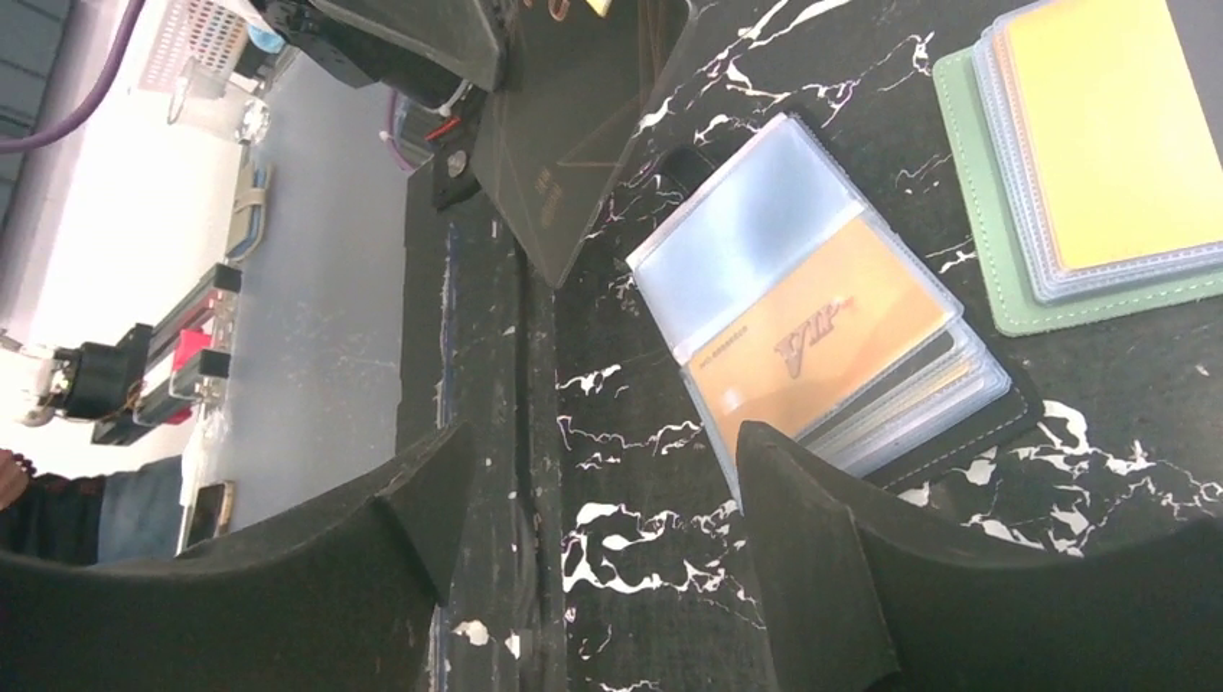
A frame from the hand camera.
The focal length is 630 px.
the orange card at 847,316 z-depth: 210 mm.
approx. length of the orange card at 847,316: 87 mm.
